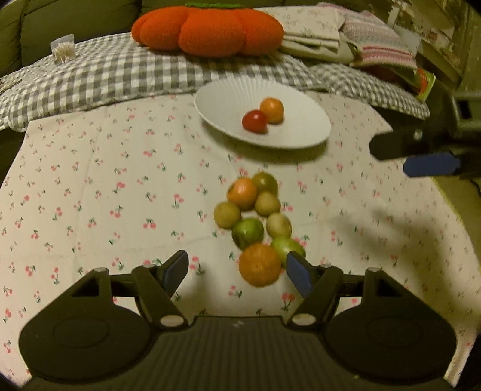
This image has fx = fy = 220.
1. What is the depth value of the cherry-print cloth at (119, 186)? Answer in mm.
Roughly 245 mm.
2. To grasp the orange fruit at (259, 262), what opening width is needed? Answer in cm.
Roughly 3.6 cm.
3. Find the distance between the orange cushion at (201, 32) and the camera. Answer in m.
Roughly 0.325 m.
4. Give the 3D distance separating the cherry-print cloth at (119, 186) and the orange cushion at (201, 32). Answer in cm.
Roughly 31.8 cm.
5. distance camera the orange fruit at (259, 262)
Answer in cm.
Roughly 18.1 cm.
